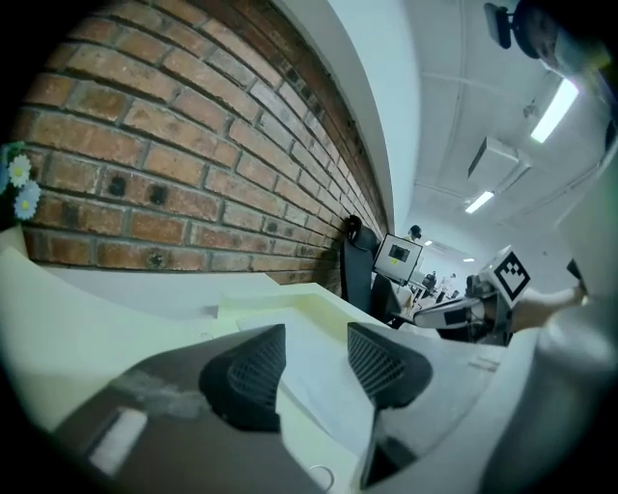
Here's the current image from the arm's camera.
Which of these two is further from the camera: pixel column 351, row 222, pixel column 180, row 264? Pixel column 351, row 222.
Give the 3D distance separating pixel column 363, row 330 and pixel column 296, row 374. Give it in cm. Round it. 15 centimeters.
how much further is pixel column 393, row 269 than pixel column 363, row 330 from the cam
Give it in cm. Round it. 134 centimeters.
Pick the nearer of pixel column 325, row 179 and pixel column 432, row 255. Pixel column 325, row 179.
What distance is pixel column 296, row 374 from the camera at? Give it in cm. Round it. 16 centimeters.
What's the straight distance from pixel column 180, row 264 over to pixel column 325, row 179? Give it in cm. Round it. 54 centimeters.
